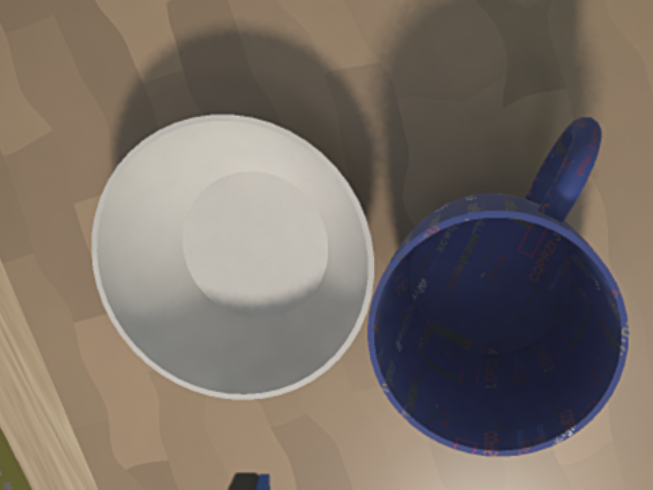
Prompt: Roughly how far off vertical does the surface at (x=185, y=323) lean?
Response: 39°

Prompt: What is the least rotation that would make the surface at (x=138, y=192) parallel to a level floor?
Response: 57°

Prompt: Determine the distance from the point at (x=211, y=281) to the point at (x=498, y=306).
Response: 14 cm

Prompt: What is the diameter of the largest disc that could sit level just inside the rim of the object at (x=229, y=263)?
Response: 12 cm

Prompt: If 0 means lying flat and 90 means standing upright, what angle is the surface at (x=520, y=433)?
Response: 90°

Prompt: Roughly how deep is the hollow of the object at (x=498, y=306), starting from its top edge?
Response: 8 cm

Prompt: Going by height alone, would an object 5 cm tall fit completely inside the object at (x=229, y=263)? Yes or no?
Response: no

